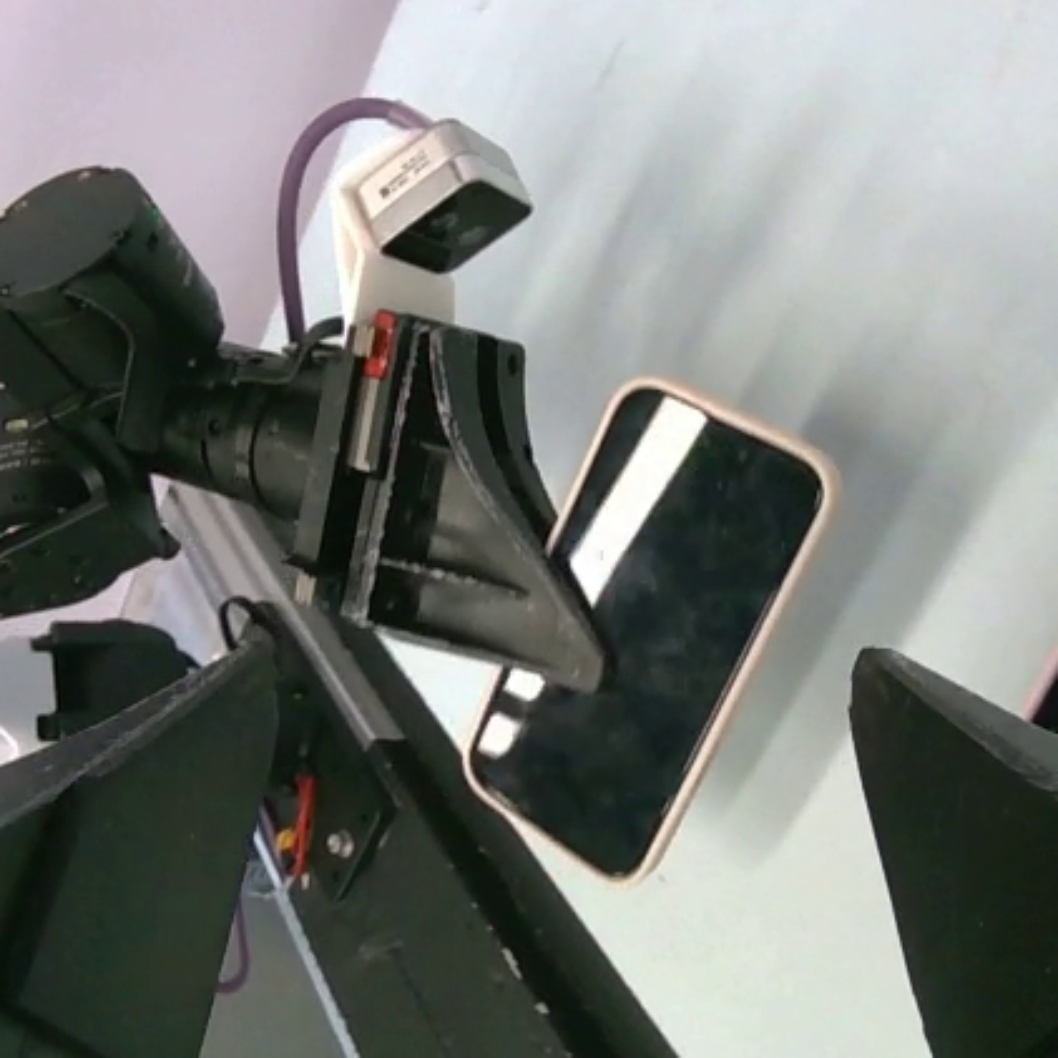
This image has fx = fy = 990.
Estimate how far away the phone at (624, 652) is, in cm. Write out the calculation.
Real span: about 14.5 cm
Opposite edges: (537, 830), (741, 417)
Apparent span = sqrt((741 - 537)^2 + (830 - 417)^2) = 461 px
Depth = focal length * real span / apparent span = 990 * 14.5 / 461 = 31.1 cm
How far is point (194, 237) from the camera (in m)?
0.685
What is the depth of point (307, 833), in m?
0.545
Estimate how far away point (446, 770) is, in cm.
48.9
